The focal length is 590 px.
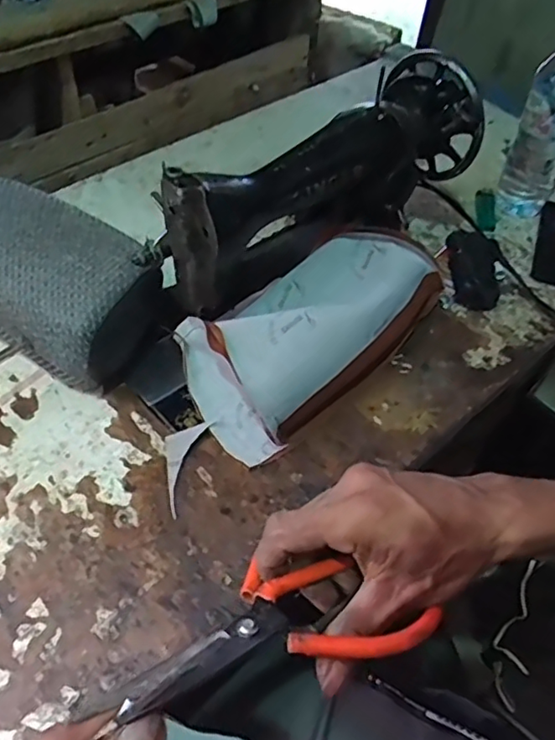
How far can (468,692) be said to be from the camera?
1032mm

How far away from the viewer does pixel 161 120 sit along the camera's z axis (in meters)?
0.93

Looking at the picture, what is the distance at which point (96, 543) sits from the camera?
47.9cm

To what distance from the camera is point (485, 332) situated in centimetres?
63.3

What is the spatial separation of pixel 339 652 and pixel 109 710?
0.11 m

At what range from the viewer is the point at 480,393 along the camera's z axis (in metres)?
0.58

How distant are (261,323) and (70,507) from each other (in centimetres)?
22.2

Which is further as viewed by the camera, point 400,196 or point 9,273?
point 400,196

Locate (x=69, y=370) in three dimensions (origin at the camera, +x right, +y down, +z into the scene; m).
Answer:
(-0.182, 0.000, 0.525)

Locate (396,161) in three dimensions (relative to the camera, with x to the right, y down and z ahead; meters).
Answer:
(0.117, -0.205, 0.575)

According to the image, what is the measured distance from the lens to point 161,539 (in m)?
0.48

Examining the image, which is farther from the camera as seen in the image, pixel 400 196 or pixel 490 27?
pixel 490 27

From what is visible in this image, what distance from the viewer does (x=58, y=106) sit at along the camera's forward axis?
83.9 centimetres

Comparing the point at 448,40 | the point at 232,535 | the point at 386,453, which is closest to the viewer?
the point at 232,535

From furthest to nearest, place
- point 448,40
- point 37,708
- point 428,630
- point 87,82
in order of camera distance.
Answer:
point 87,82, point 448,40, point 37,708, point 428,630

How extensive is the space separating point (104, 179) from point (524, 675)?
3.353 ft

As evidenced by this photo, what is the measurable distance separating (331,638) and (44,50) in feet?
2.53

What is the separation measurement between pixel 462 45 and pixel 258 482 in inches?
37.33

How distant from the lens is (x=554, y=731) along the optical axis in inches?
38.86

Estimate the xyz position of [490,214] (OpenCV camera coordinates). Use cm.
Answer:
(27.9, -20.3, 76.1)

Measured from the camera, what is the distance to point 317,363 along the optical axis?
0.52 m

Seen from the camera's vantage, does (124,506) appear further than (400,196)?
No

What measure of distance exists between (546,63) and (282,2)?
0.56 m
